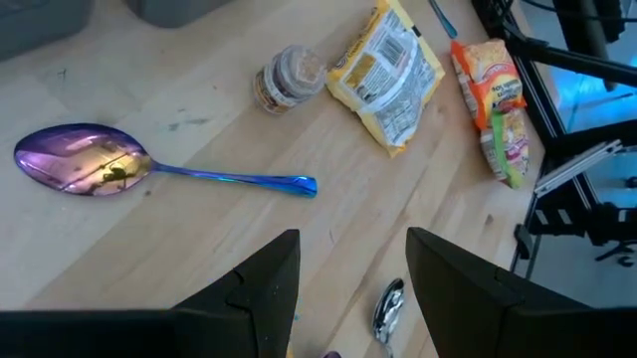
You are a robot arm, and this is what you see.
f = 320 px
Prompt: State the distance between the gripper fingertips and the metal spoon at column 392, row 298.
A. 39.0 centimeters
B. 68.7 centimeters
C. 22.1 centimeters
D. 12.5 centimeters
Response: C. 22.1 centimeters

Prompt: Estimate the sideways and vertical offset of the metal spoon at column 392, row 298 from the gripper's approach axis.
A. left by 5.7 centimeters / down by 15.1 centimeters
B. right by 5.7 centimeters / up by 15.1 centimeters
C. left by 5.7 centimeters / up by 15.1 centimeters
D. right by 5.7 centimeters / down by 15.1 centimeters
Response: D. right by 5.7 centimeters / down by 15.1 centimeters

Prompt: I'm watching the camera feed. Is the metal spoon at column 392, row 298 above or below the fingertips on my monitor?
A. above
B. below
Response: B. below

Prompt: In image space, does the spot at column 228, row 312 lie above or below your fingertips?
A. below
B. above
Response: A. below

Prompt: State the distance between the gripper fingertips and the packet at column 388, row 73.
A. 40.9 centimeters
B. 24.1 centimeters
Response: B. 24.1 centimeters

